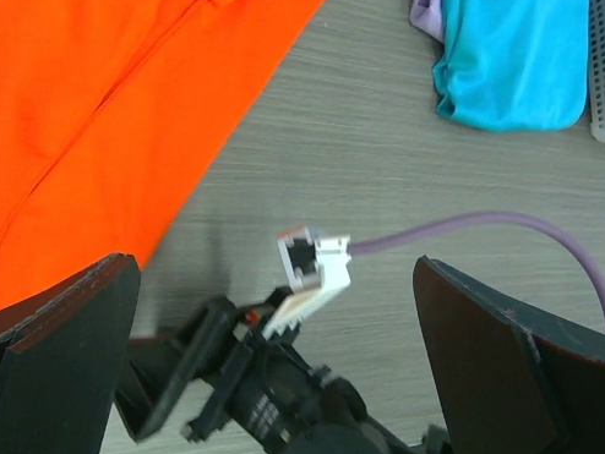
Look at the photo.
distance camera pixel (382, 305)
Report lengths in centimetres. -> 50.5 cm
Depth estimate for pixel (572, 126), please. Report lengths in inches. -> 25.6 in
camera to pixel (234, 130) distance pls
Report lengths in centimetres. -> 43.9 cm
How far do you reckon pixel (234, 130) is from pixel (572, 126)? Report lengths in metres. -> 0.478 m
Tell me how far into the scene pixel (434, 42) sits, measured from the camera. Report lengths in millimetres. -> 548 mm
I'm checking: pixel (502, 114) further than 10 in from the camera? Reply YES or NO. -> YES
